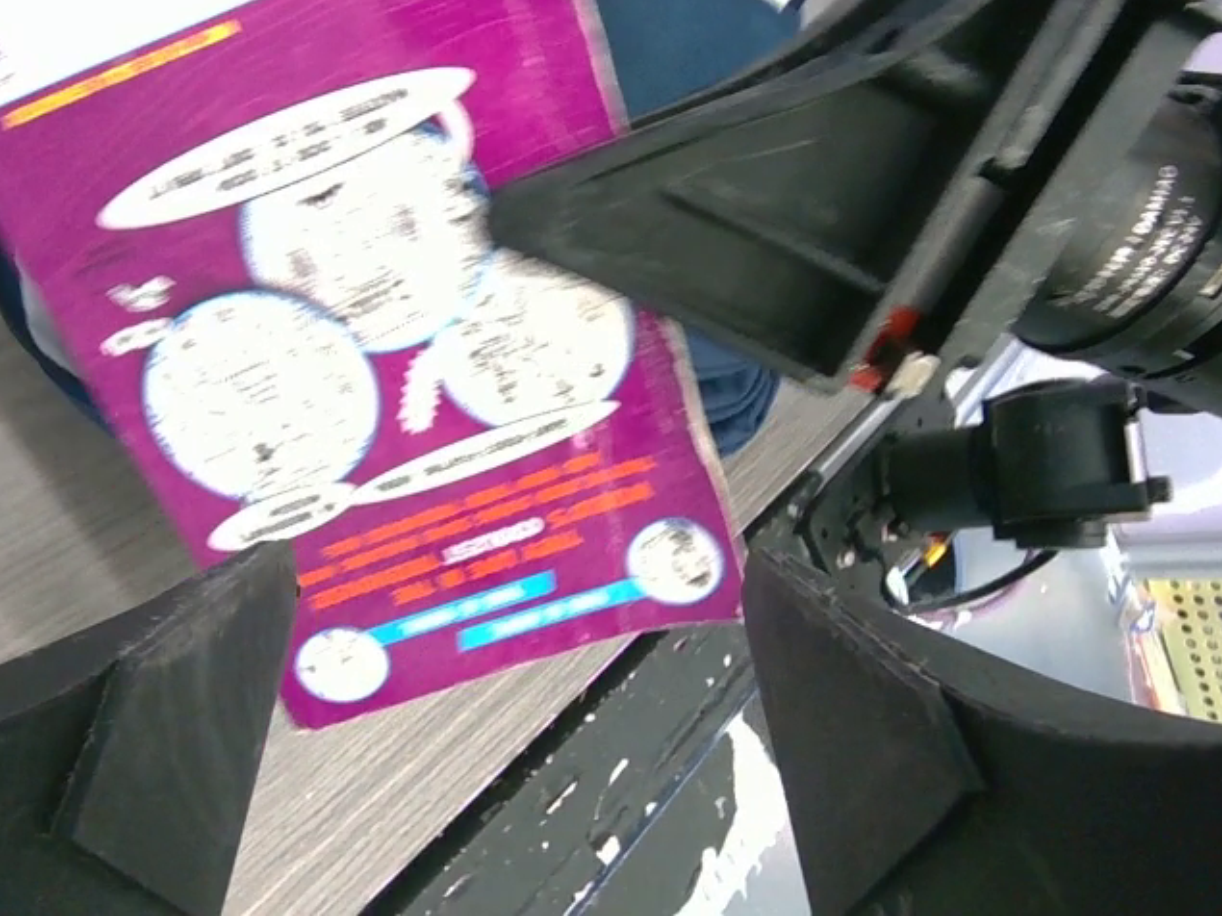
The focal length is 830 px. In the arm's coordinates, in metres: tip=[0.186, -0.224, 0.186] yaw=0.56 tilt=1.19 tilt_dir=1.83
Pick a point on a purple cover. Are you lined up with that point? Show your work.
Purple cover: at (391, 339)
Where the gripper would land, going straight down: (351, 581)
Error right in the picture ≈ -0.009 m (as if seen from straight overhead; perspective puts the point's pixel right of the landing spot)
Error up in the picture ≈ 0.050 m
Picture right, in the arm's axes = (cos(yaw), sin(yaw)) = (cos(0.56), sin(0.56)) = (0.847, 0.531)
Picture up, in the arm's axes = (-sin(yaw), cos(yaw)) = (-0.531, 0.847)
Move = error right * picture right + error up * picture up = -0.009 * (0.847, 0.531) + 0.050 * (-0.531, 0.847) = (-0.034, 0.038) m
Goal = tip + move = (0.186, -0.224) + (-0.034, 0.038) = (0.152, -0.186) m
Distance to move = sqrt((-0.034)^2 + 0.038^2) = 0.051 m
Lined up (within 0.02 m)? 0.051 >= 0.02, so no
